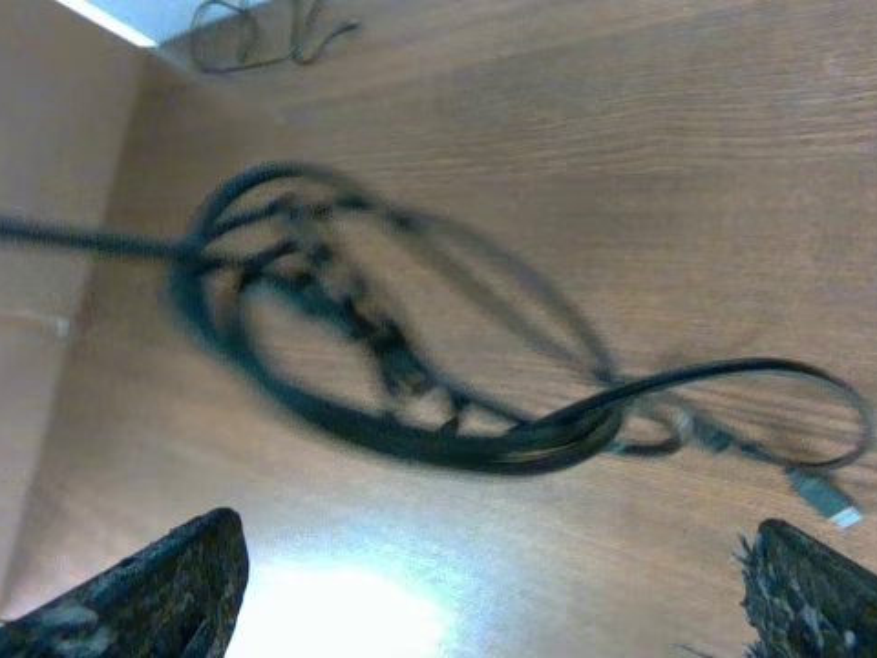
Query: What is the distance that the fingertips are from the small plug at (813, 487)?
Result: 25.3 cm
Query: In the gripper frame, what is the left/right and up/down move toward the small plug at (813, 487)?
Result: 15.2 cm to the right, then 12.1 cm down
